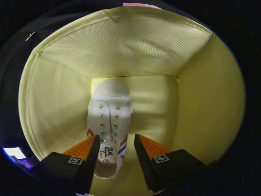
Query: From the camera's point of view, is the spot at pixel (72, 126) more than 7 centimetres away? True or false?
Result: true
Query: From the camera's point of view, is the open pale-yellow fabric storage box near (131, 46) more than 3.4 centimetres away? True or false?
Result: true
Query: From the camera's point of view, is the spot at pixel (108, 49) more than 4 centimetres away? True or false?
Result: true
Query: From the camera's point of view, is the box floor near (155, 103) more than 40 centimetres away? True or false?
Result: false
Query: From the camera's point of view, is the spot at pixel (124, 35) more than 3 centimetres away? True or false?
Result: true
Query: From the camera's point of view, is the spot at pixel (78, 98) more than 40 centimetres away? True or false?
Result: false
